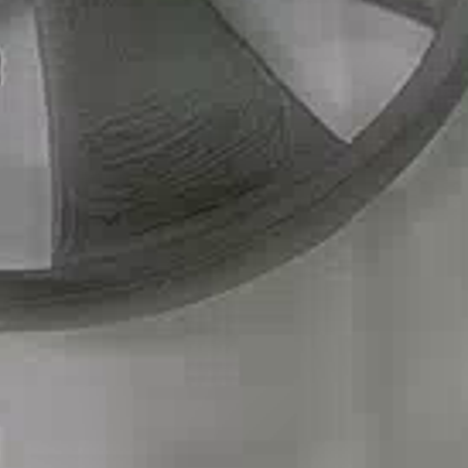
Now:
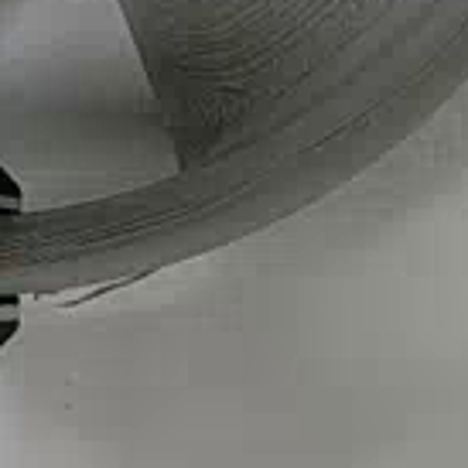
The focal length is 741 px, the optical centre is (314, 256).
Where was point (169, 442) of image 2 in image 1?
[36, 404]
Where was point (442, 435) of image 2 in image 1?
[255, 401]
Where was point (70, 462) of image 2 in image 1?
out of view
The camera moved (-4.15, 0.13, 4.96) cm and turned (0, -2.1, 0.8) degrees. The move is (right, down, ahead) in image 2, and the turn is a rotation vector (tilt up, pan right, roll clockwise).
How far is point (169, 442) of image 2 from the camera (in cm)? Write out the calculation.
In image 1: (36, 404)
Lens distortion: small
With the camera's turn undone = (36, 404) rotated by (0, 2.1, -0.8) degrees = (69, 406)
Shift in x = 69 - 169 = -100 px
Pixels from centre = 69 - 314 = -245 px
Depth = (focal length * move right - pixels from centre * move ahead) / shift = (741 * (-4.15) - (-245) * 4.96) / (-100) = (-3075.15 - (-1215.2)) / (-100) = -1859.95 / (-100) = 18.6 cm
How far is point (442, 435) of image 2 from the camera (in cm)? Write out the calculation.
In image 1: (255, 401)
Lens distortion: small
With the camera's turn undone = (255, 401) rotated by (0, 2.1, -0.8) degrees = (284, 401)
Shift in x = 284 - 442 = -158 px
Pixels from centre = 284 - 314 = -30 px
Depth = (focal length * move right - pixels from centre * move ahead) / shift = (741 * (-4.15) - (-30) * 4.96) / (-158) = (-3075.15 - (-148.8)) / (-158) = -2926.35 / (-158) = 18.5 cm
